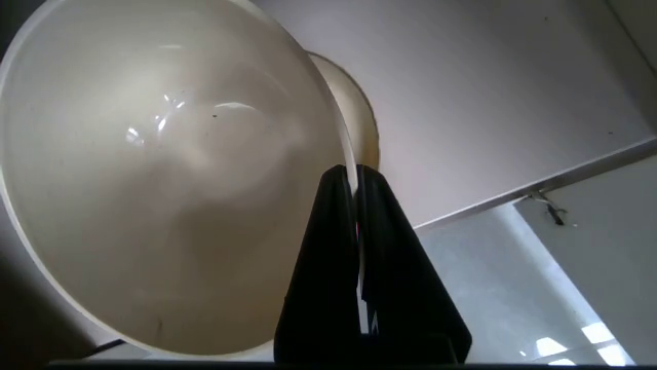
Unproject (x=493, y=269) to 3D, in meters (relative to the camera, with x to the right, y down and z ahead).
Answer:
(0.274, 0.141, 0.554)

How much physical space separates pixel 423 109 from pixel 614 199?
164 mm

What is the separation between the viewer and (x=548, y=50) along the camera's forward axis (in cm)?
22.7

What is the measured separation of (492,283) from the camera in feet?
1.815

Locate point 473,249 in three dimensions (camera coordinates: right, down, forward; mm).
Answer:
(246, 109, 565)

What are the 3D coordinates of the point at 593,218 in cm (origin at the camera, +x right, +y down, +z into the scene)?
(23.8, 3.1, 29.9)

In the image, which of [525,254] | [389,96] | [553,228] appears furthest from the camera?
[525,254]

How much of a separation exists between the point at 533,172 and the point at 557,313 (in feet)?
1.411

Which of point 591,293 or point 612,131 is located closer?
point 612,131

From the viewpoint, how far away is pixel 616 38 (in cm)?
19.7

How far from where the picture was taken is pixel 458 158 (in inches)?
9.60

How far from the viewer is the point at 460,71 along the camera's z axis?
254 mm

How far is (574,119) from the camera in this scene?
22.0cm

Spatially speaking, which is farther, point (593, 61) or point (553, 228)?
point (553, 228)

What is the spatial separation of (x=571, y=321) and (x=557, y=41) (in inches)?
19.08

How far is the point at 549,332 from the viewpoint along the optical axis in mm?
528

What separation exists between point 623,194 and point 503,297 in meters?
0.356

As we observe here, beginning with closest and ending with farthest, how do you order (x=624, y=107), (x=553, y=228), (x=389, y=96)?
(x=624, y=107) < (x=389, y=96) < (x=553, y=228)

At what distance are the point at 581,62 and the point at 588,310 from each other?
1.547 feet

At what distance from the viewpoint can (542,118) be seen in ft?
0.749

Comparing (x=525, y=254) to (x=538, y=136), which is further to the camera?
(x=525, y=254)

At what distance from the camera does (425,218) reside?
24.6cm
